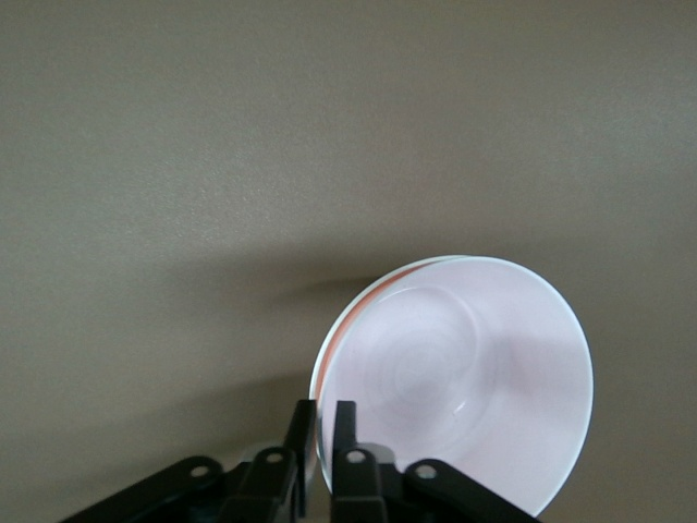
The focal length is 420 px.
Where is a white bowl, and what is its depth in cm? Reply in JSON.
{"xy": [459, 354], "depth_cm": 21.2}
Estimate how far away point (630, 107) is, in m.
0.222
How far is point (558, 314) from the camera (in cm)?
17.2
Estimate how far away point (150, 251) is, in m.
0.192
